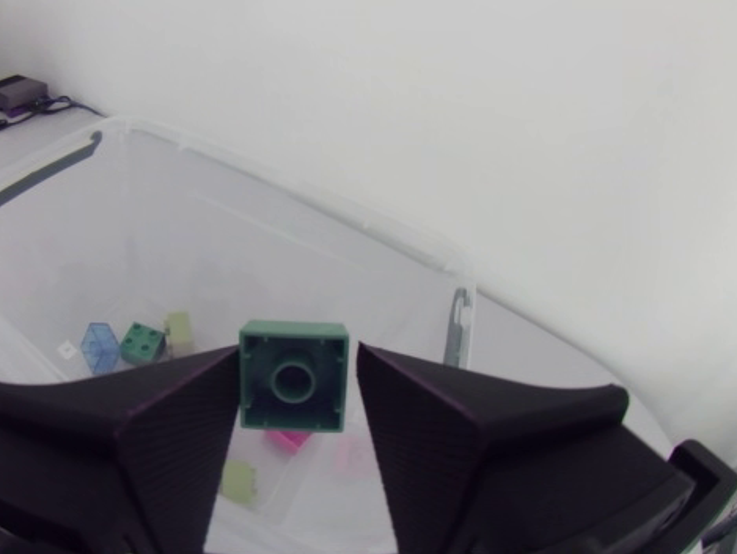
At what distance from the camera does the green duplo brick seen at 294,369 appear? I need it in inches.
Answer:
5.1 inches.
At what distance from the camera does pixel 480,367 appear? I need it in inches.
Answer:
15.8 inches.
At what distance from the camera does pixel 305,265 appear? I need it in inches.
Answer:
9.5 inches.
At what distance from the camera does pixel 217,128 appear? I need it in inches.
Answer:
19.5 inches.
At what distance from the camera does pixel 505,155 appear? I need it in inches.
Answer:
15.8 inches.
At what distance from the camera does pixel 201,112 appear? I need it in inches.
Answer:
19.1 inches.
